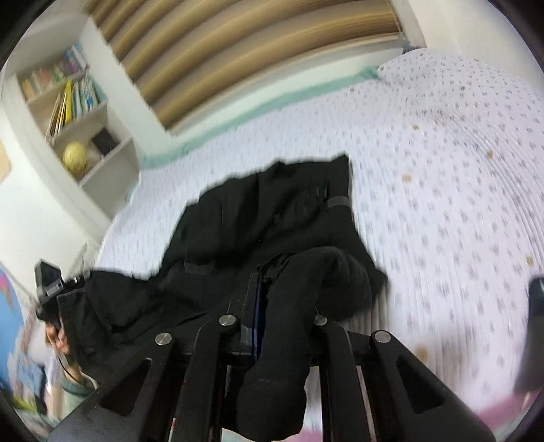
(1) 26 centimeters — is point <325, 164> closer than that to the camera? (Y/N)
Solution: N
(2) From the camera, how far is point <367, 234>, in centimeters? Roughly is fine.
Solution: The depth is 28 centimeters.
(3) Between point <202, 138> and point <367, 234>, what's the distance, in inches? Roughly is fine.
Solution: Straight line: 42 inches.
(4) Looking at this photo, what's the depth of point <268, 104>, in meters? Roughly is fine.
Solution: Maybe 0.88 meters.
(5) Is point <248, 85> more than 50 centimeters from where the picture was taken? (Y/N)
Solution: Y
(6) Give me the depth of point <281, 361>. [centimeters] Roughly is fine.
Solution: Looks like 6 centimeters.
